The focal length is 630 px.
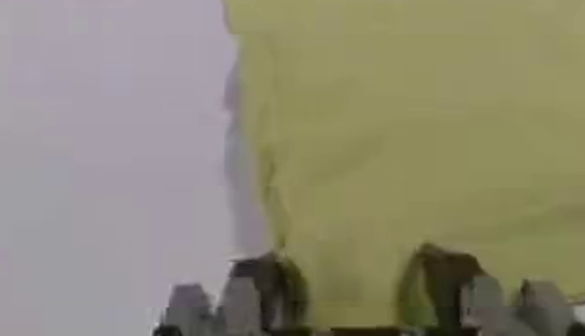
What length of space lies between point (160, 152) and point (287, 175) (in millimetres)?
69

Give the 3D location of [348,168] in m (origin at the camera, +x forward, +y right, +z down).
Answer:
(0.267, 0.024, 0.000)

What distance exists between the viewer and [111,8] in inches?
17.45

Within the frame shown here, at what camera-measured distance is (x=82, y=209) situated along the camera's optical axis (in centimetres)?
27.6

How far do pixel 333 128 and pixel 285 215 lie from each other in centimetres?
6.4

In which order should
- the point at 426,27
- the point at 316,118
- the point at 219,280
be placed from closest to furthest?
the point at 219,280, the point at 316,118, the point at 426,27

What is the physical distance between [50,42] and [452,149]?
271 mm

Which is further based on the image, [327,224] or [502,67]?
[502,67]

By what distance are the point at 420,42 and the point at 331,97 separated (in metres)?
0.08

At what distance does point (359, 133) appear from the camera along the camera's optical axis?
0.29 metres

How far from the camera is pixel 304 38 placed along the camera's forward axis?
1.236ft

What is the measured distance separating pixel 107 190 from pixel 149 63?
11.7cm

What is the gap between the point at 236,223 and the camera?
26.2 centimetres

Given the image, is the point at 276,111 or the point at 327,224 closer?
the point at 327,224

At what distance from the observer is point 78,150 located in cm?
31.1

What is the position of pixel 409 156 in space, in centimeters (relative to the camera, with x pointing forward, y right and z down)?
(27.2, 5.1, -0.5)

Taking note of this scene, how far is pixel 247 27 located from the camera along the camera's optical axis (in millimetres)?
394

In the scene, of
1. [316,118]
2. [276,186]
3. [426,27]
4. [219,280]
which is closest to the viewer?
[219,280]

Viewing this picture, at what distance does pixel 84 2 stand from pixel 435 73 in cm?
26.6

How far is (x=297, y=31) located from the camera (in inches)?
15.12

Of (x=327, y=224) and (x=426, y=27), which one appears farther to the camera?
(x=426, y=27)

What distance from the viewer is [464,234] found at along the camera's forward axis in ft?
0.76

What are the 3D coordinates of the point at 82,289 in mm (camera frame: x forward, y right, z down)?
(240, -78, 45)
